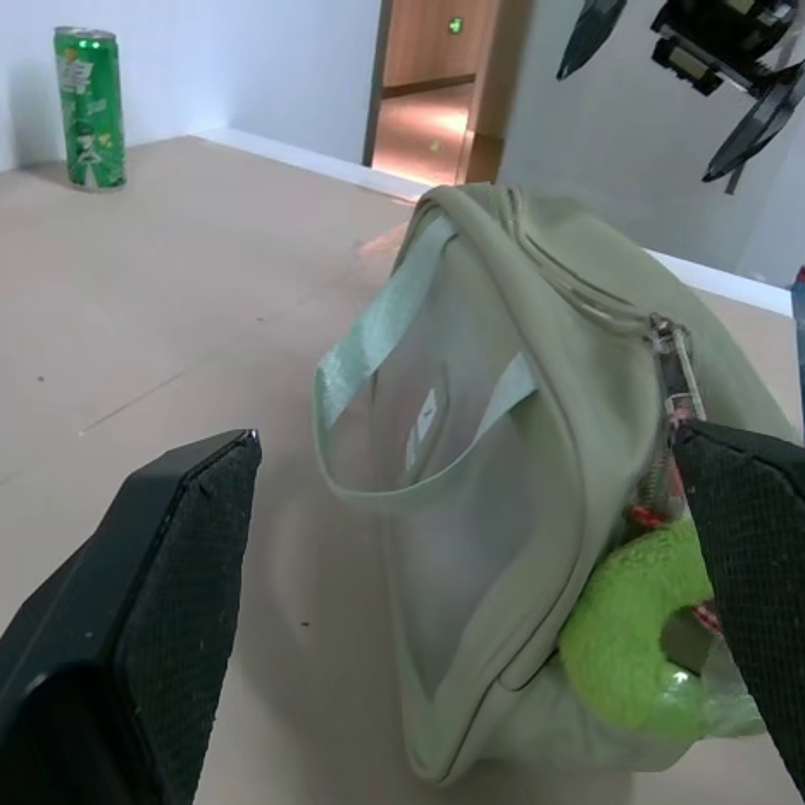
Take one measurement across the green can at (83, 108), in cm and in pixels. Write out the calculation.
Physical size: about 5.0 cm
Opposite edges: (63, 111), (119, 105)
Apparent size = sqrt((119 - 63)^2 + (111 - 105)^2) = 56 px
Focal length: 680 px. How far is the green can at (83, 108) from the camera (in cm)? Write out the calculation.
Depth = focal length * physical size / apparent size = 680 * 5.0 / 56 = 60.7 cm
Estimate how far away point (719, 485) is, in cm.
8.9
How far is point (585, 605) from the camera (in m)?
0.174
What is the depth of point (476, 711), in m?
0.195
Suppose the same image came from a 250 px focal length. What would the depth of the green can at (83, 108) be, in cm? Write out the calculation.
Depth = focal length * physical size / apparent size = 250 * 5.0 / 56 = 22.3 cm
